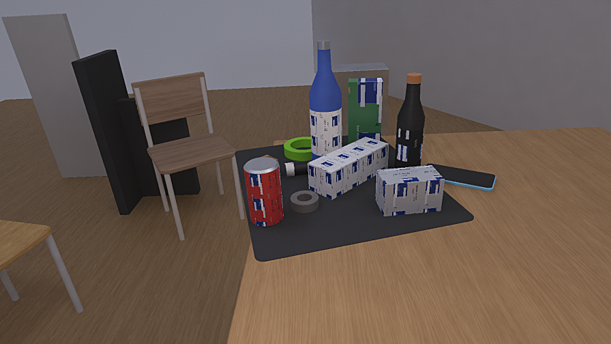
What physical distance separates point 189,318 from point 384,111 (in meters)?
1.670

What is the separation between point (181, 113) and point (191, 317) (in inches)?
48.16

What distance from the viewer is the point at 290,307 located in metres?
0.555

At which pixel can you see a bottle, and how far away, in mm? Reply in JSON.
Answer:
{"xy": [410, 125], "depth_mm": 832}

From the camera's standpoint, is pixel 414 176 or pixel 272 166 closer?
pixel 272 166

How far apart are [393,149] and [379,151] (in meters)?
0.166

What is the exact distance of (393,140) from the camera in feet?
3.592

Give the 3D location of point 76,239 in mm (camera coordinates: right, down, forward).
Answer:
(-1375, 407, 2285)

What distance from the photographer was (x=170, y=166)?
6.749ft

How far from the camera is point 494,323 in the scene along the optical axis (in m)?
0.512

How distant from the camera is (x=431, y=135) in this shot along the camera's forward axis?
111.2 centimetres

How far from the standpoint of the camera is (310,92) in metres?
0.876

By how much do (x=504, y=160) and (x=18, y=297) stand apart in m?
2.201

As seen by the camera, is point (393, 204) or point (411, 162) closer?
point (393, 204)

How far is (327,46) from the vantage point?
32.67 inches

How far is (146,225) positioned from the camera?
2.385m

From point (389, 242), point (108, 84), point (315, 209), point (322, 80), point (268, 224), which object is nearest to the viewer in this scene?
point (389, 242)

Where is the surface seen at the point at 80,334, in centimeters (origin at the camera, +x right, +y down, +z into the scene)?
(-97.7, 70.2, 165.3)

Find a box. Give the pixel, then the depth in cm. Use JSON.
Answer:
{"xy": [365, 108], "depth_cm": 97.4}
